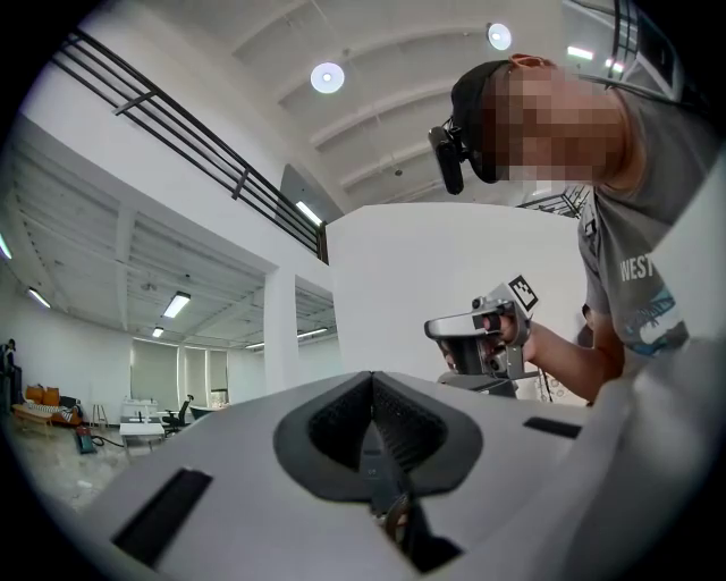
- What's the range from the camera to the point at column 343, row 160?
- 415.5 cm
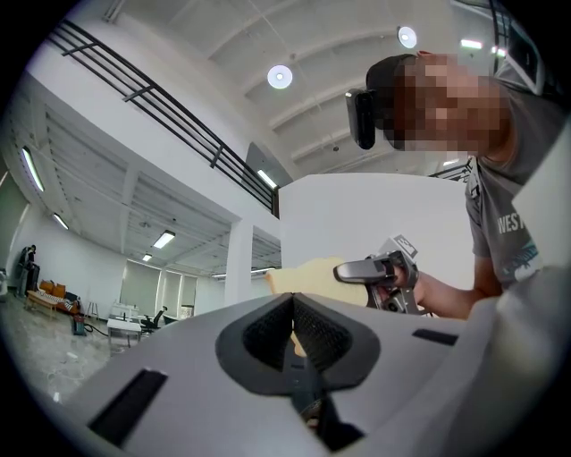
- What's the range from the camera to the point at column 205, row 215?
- 206.9 cm
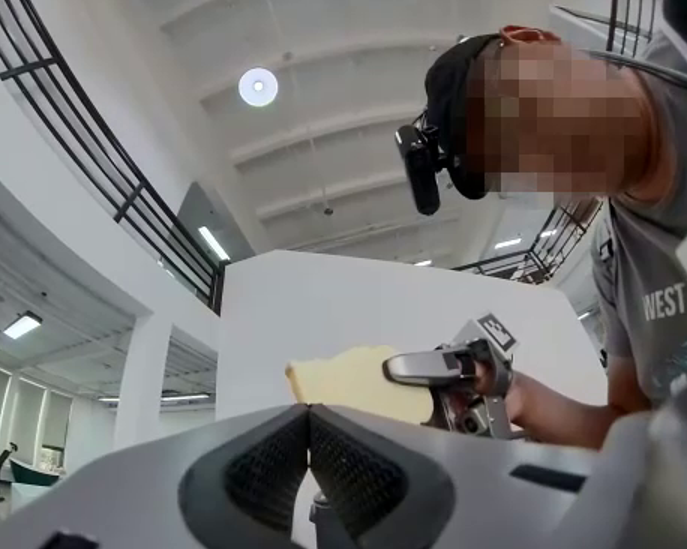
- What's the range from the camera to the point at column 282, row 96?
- 359.6 cm
